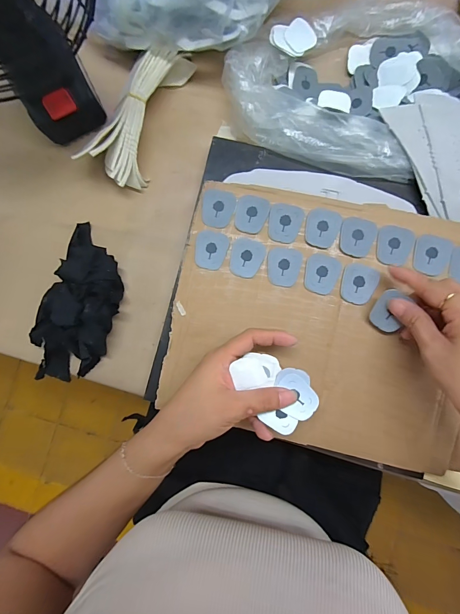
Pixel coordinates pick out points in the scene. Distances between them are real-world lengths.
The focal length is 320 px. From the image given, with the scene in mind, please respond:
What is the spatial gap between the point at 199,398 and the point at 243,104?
12.08 inches

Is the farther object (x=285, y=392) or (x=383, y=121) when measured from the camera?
(x=383, y=121)

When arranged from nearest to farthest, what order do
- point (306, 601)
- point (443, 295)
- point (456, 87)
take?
1. point (306, 601)
2. point (443, 295)
3. point (456, 87)

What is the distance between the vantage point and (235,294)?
32.7 cm

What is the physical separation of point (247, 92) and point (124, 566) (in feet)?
1.422

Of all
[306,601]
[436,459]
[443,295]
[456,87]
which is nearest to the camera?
[306,601]

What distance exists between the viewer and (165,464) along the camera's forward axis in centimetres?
27.0

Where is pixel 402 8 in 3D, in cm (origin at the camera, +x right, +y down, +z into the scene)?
(19.0, -32.8, 35.2)

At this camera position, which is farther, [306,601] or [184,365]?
[184,365]

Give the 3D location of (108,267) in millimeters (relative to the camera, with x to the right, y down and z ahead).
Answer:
(-136, -44, 357)

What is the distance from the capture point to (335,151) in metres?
0.336

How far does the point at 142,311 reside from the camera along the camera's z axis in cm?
37.6

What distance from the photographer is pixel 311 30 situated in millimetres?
364

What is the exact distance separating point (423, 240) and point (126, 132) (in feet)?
1.096

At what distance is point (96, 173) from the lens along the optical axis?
39.0 cm

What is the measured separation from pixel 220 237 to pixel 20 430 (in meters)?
1.179

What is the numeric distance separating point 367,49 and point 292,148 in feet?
0.530

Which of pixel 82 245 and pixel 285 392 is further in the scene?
pixel 82 245

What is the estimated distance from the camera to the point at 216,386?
26.4 cm

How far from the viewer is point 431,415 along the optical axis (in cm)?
31.2

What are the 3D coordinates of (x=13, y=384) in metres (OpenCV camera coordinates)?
(-0.754, 0.269, 1.115)

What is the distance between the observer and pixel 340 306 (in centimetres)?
32.4

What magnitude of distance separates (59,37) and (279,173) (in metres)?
0.250
